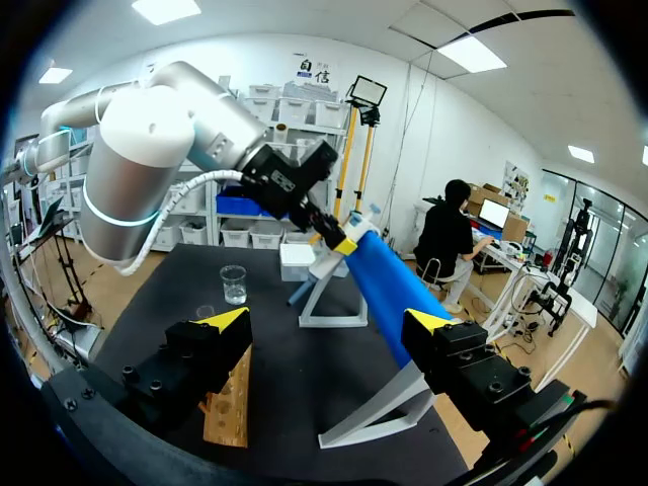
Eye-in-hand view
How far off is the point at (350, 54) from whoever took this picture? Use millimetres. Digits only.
1830
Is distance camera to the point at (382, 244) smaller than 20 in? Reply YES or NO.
YES
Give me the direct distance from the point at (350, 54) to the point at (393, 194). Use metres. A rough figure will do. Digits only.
1.88
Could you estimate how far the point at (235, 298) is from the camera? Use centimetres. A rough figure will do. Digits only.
48
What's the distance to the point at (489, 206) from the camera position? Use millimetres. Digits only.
1678
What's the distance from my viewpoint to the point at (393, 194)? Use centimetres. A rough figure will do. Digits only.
260
